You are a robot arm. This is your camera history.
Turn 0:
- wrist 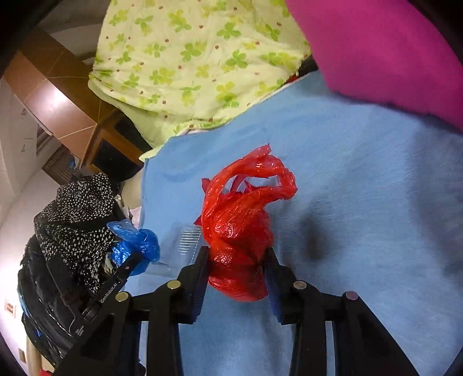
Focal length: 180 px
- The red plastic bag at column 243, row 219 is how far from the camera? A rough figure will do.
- 12 cm.
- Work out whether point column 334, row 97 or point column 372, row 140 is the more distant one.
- Point column 334, row 97.
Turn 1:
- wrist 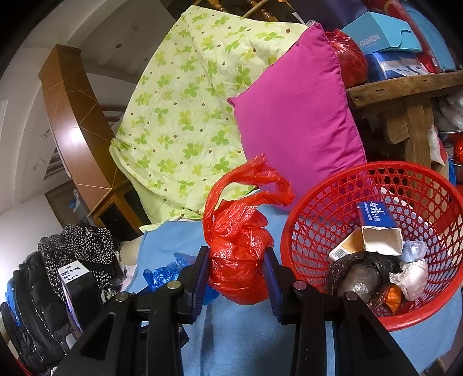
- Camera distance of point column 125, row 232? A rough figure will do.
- 114 cm.
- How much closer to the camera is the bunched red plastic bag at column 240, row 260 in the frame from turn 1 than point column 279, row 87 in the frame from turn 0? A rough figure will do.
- 43 cm.
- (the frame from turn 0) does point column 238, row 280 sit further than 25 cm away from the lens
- No.
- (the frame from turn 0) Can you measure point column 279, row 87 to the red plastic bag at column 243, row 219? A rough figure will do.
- 63 cm.
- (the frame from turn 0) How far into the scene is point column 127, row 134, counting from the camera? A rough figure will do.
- 85 cm.
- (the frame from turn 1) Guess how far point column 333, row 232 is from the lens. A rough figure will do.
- 26 cm.
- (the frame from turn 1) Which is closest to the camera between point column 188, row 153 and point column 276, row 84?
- Point column 276, row 84.
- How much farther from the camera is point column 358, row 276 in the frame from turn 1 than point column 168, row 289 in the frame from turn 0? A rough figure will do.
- 8 cm.
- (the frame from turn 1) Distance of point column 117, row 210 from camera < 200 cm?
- Yes.
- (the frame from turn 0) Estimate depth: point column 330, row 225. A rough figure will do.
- 17 cm.
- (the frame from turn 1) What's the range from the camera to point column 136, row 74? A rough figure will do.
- 239 cm.
